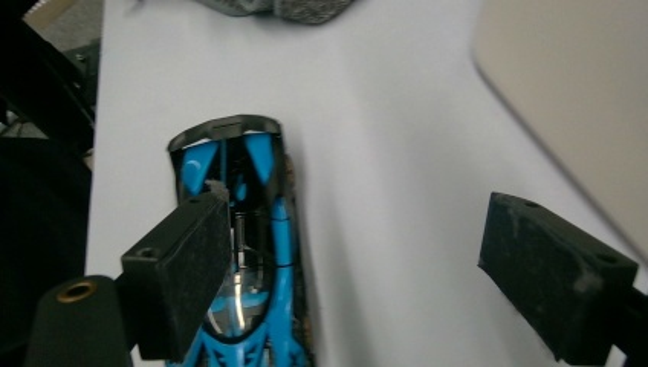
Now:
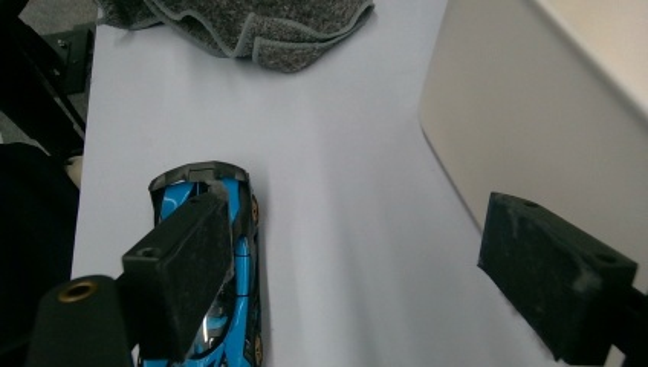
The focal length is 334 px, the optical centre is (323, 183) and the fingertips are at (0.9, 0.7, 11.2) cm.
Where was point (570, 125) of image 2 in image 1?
out of view
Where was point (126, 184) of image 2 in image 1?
[140, 156]
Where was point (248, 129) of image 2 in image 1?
[274, 86]
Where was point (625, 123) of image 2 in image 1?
out of view
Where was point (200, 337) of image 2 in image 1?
[233, 319]
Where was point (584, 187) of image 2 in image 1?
out of view
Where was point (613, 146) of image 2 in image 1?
out of view
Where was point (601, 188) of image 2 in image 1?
out of view
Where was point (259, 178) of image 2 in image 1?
[292, 133]
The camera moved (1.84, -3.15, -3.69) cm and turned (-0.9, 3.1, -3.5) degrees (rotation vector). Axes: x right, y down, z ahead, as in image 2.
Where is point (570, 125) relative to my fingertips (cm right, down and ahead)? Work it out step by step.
Match in image 1: out of view, so can't triangulate
Depth ≈ 13.1 cm
Right of the camera = (x - centre x) × depth / focal length = (570 - 323) × 13.1 / 334 = 9.7 cm
Down from the camera = (y - centre y) × depth / focal length = (125 - 183) × 13.1 / 334 = -2.3 cm
Offset = (right, down, depth) - fingertips = (9.7, -2.3, 13.1) - (0.9, 0.7, 11.2) = (8.8, -3.0, 1.9) cm
If I closed now, would that point be between the fingertips? no
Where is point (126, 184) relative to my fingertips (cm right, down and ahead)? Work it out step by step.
Match in image 1: (140, 156)
Lens distortion: small
With the camera's turn undone = (140, 156) rotated by (0.9, -3.1, 3.5) degrees = (118, 138)
Disparity in y = 138 - 184 = -46 px
Pixels from centre = 138 - 183 = -45 px
Depth = (focal length × move down - pixels from centre × move ahead) / disparity = (334 × (-3.15) - (-45) × (-3.69)) / (-46) = (-1052.1 - 166.05) / (-46) = -1218.15 / (-46) = 26.5 cm
Right of the camera ≈ -15.8 cm
Down from the camera ≈ 0.1 cm
Offset = (right, down, depth) - fingertips = (-15.8, 0.1, 26.5) - (0.9, 0.7, 11.2) = (-16.7, -0.6, 15.3) cm
If I closed now, would that point be between the fingertips? no
